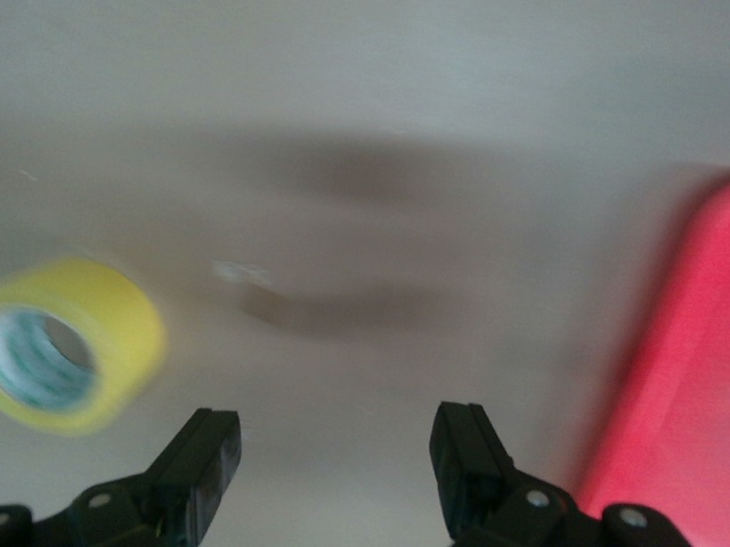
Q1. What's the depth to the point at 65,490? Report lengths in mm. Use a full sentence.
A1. The point at 65,490 appears at a camera distance of 383 mm.

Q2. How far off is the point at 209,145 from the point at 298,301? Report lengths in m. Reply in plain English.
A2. Straight-line distance, the point at 298,301 to the point at 209,145: 0.114 m.

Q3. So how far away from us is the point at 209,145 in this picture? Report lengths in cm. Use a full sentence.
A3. Looking through the camera, the point at 209,145 is about 27.0 cm away.

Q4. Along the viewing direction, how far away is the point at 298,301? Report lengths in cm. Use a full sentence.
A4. Along the camera's viewing axis, the point at 298,301 is 30.0 cm out.

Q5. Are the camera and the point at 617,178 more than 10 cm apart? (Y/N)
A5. Y.

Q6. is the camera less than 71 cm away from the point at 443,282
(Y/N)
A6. Y.

